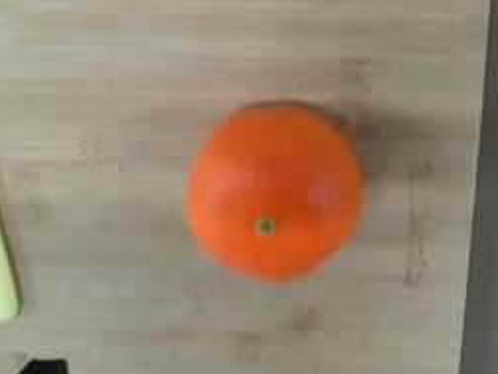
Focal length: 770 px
Question: If the cutting board near (103, 315) were pushed sideways toward the image's nearest edge, would it go left or right?
A. right B. left
Answer: B

Question: Would cropping away the left half of this picture keep the part of the cutting board near (103, 315) in view?
A. no B. yes
Answer: A

